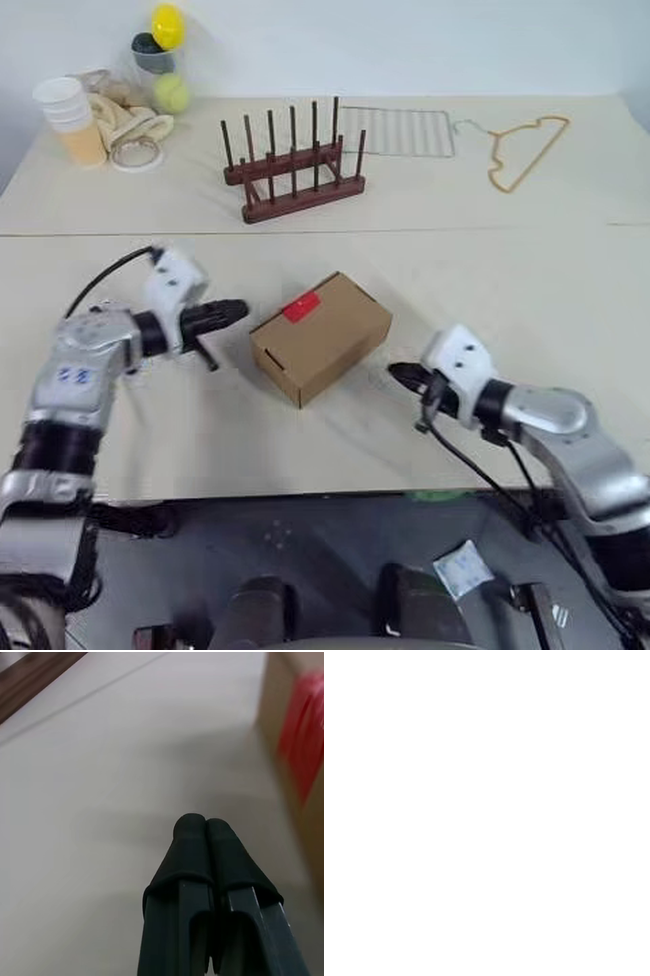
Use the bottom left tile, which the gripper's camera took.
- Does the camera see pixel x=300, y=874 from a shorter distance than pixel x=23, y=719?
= Yes
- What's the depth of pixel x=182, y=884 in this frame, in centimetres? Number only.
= 6.1
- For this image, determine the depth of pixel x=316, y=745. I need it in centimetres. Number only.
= 10.4
